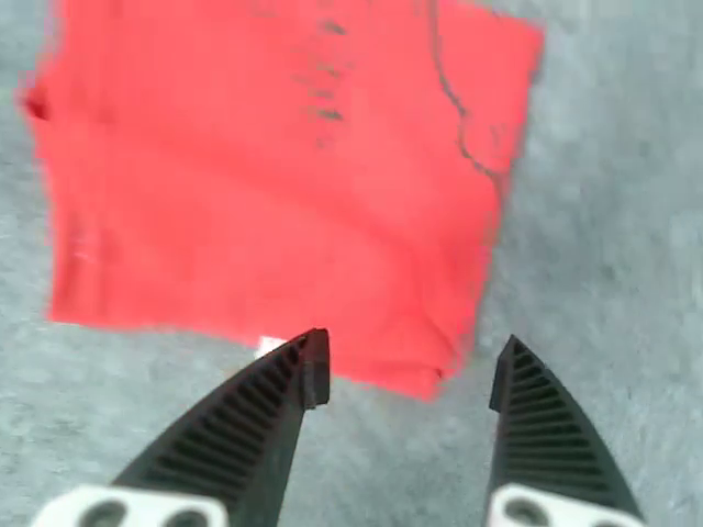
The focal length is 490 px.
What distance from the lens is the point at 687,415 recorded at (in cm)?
25.4

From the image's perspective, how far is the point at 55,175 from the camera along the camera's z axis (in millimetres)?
191

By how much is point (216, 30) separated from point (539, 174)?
0.462ft

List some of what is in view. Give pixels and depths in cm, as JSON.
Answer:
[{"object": "folded red shirt", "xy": [274, 165], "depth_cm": 19.9}]

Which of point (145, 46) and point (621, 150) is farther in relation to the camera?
point (621, 150)

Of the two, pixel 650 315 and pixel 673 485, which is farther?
pixel 673 485

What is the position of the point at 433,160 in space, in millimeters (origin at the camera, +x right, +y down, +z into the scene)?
(30, -43, 206)

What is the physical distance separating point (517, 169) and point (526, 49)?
0.153ft

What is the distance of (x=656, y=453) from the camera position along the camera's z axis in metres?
0.26

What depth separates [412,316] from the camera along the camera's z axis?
221 millimetres

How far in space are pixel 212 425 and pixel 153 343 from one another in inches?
5.36

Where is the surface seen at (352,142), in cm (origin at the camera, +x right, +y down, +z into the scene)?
(-0.4, -4.9, 20.0)

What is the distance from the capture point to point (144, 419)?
0.734 feet

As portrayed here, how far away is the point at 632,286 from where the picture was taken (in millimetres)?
230

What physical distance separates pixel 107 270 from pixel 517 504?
0.18m

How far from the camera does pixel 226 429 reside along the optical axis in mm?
93

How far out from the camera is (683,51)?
20.4 cm

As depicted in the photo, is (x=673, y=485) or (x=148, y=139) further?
(x=673, y=485)
